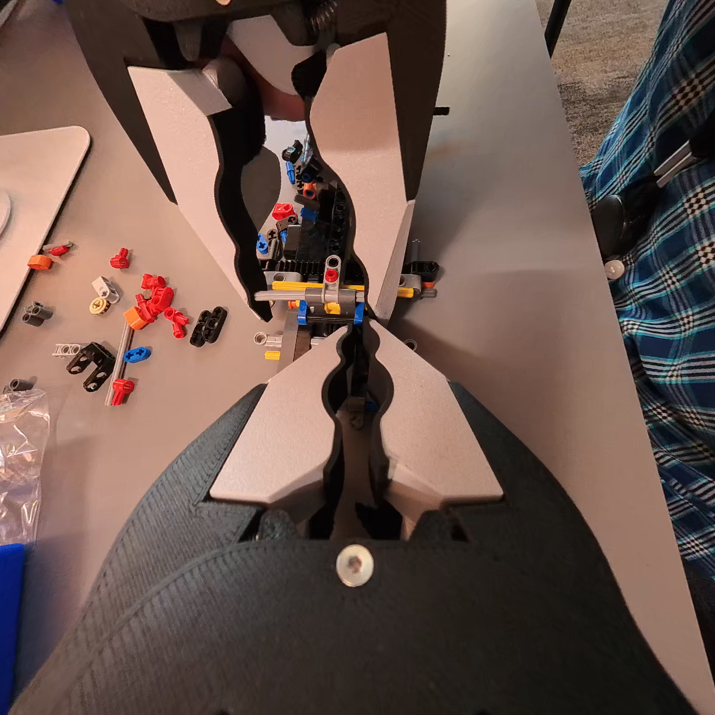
Estimate the camera's range to the black beam at 208,326. (Unit: centimeters) Roughly is fine. Answer in JSON. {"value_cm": 18}
In this image, is the surface at 33,139 over 10 centimetres away from the camera? Answer in JSON. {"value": true}
Camera-to-surface at 139,437 range? (Unit: centimeters) Roughly is fine. Answer in JSON. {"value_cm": 17}
between the blue link at 137,354 and the dark table leg at 557,22 which is further from camera
Answer in JSON. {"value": "dark table leg"}
Which is at less depth: the grey carpet floor at 603,50 or the pale tray at 43,186? Answer in JSON. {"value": "pale tray"}
For this image, determine the depth of the black bracket at 98,355. (Unit: centimeters) Roughly is fine. Answer in JSON. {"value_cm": 19}
Estimate the camera's range to the surface at 267,99. (Unit: centimeters) Roughly is fine. Answer in JSON. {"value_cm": 12}
Give the depth of the surface at 81,275 relative to the camera. (Unit: centimeters) Roughly is fine. Answer in JSON. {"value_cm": 22}
